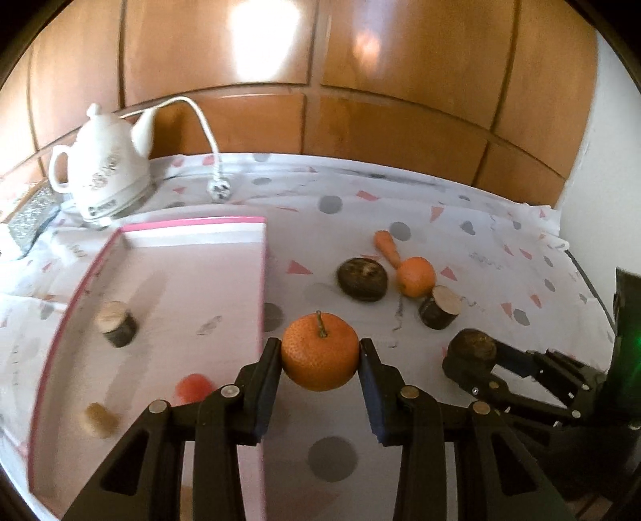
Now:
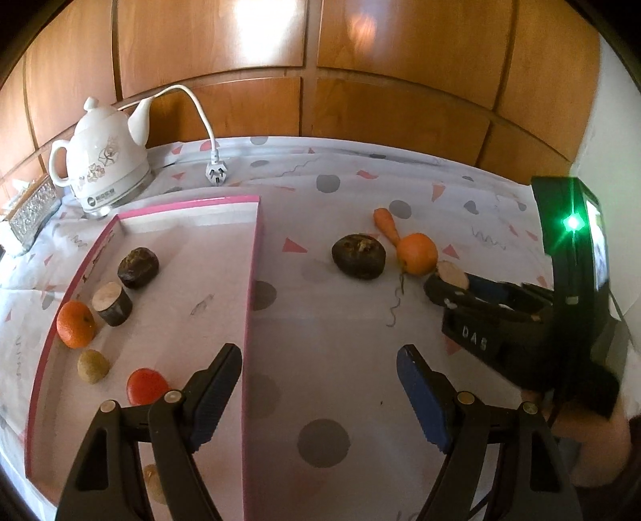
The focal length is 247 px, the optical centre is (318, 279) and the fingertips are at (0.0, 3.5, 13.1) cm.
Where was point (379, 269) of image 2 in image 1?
[382, 292]
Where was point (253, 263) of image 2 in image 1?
[262, 284]
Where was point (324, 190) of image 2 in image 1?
[326, 211]
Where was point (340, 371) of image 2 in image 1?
[347, 391]
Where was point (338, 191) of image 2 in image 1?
[340, 213]
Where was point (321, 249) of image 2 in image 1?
[325, 272]
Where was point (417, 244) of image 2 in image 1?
[417, 269]
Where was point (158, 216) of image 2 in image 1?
[163, 232]
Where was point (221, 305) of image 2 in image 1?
[230, 326]
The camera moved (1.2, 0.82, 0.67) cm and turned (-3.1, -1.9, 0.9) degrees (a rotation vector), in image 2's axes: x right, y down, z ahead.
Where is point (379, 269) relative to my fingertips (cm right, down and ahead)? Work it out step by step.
In image 1: (382, 292)
Lens distortion: small
Without the rotation = (382, 292) rotated by (3.1, 1.9, -0.9) degrees = (391, 278)
Shift in x = 391 - 379 = 12 px
Pixels from centre = 391 - 318 = 73 px
Depth = (focal length * move right - pixels from centre * move ahead) / shift = (247 * 1.2 - 73 * 0.67) / 12 = (296.4 - 48.91) / 12 = 247.49 / 12 = 20.6 cm
Right of the camera = (x - centre x) * depth / focal length = (379 - 318) * 20.6 / 247 = 5.1 cm
Down from the camera = (y - centre y) * depth / focal length = (269 - 279) * 20.6 / 247 = -0.8 cm
From the fingertips = (right, down, depth) - fingertips = (5.1, -0.8, 20.6) - (0.0, 3.5, 13.1) = (5.1, -4.3, 7.5) cm
Between the fingers? no
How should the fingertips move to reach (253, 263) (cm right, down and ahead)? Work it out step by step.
In image 1: (262, 284)
Lens distortion: small
Without the rotation = (262, 284) rotated by (3.1, 1.9, -0.9) degrees = (271, 271)
Shift in x = 271 - 253 = 18 px
Pixels from centre = 271 - 318 = -47 px
Depth = (focal length * move right - pixels from centre * move ahead) / shift = (247 * 1.2 - (-47) * 0.67) / 18 = (296.4 - (-31.49)) / 18 = 327.89 / 18 = 18.2 cm
Right of the camera = (x - centre x) * depth / focal length = (253 - 318) * 18.2 / 247 = -4.8 cm
Down from the camera = (y - centre y) * depth / focal length = (263 - 279) * 18.2 / 247 = -1.2 cm
From the fingertips = (right, down, depth) - fingertips = (-4.8, -1.2, 18.2) - (0.0, 3.5, 13.1) = (-4.8, -4.7, 5.1) cm
Between the fingers? no
